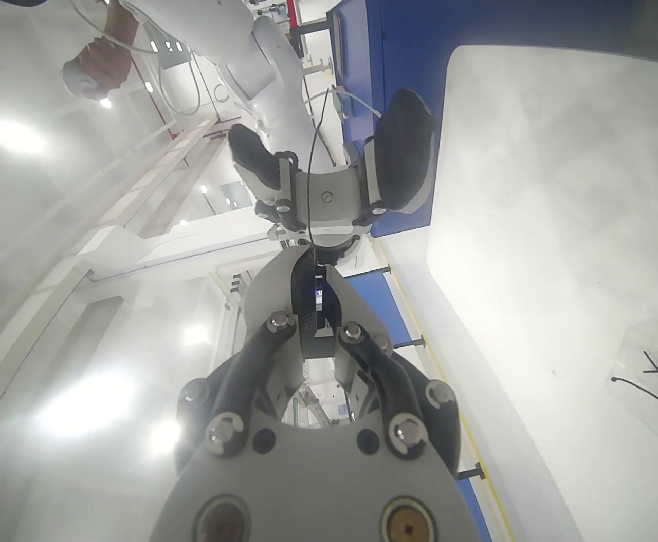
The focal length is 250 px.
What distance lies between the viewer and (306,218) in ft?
0.599

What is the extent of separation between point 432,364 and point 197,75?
337.62 inches

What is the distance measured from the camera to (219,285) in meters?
5.462

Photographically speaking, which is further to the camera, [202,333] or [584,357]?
[202,333]

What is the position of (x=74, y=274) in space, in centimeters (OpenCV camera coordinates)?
(-463.3, 7.2, 439.4)

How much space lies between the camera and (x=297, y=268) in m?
0.117

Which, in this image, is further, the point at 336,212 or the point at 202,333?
the point at 202,333

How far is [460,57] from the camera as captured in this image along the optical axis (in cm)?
43.1

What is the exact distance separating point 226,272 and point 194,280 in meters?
0.796

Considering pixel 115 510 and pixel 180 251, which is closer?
pixel 115 510

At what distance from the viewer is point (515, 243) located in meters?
0.418

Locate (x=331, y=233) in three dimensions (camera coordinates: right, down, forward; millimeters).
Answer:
(9, -30, 200)

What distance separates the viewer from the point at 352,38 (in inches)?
24.04

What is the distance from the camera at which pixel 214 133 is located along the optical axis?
7.721 metres

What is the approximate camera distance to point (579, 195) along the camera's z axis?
0.284m

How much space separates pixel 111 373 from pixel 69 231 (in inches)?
116.44

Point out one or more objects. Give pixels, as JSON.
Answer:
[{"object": "zip tie", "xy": [309, 195]}]

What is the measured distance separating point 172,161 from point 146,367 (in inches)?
200.00
